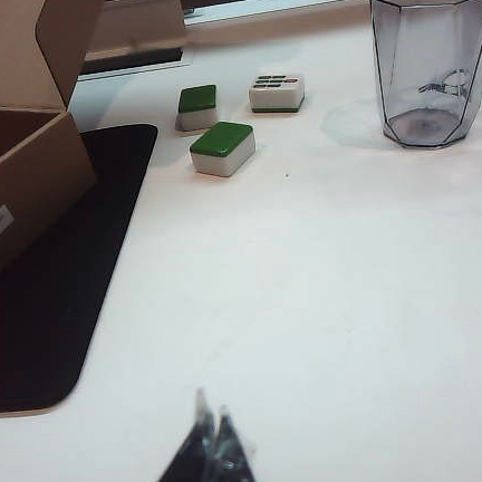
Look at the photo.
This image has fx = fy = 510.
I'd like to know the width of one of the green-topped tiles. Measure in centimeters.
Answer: approximately 5.3 cm
